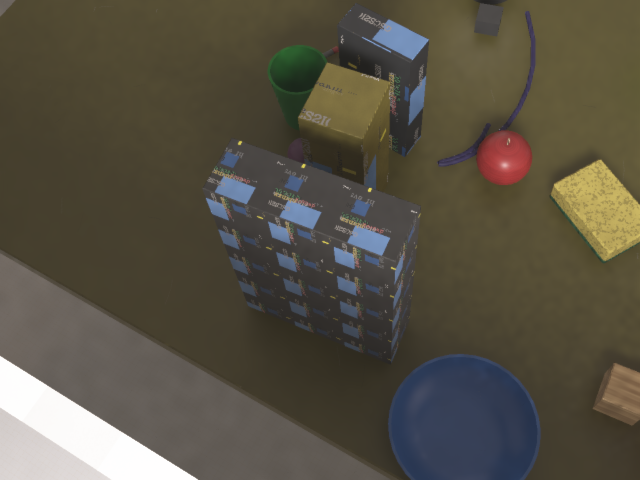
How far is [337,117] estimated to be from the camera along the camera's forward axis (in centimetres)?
78.2

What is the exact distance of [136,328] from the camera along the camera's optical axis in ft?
3.019

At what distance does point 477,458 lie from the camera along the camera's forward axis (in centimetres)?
82.6

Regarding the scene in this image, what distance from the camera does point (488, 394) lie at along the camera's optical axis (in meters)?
0.849

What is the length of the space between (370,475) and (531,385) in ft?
2.374

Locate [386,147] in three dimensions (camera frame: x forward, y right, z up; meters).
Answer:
(0.892, 0.073, 0.101)

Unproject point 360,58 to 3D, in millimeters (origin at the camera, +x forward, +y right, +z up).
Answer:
(877, 44, 196)

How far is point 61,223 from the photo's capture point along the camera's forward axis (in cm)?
98.1

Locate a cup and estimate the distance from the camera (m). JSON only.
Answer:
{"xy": [295, 77], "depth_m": 1.001}

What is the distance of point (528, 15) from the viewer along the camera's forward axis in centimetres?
106.6

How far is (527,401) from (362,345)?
177 millimetres

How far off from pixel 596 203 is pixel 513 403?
0.249 m

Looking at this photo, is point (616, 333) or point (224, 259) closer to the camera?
point (616, 333)

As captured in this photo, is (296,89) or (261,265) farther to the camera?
(296,89)

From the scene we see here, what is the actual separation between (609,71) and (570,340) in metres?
0.366

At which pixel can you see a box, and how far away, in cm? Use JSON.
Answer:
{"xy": [391, 62], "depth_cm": 84.6}

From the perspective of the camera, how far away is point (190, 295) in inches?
36.57

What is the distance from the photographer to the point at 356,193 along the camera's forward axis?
0.664m

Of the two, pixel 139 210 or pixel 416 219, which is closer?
pixel 416 219
